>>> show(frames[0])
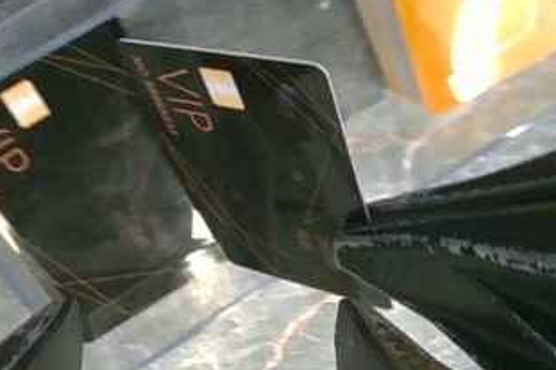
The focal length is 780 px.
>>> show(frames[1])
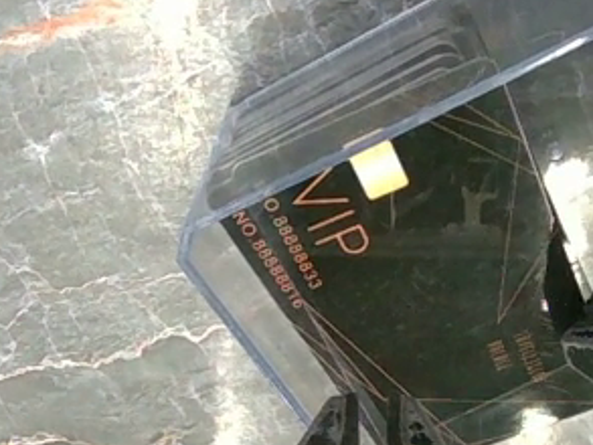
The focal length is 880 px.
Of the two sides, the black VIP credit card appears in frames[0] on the left.
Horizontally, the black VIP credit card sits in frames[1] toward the right.
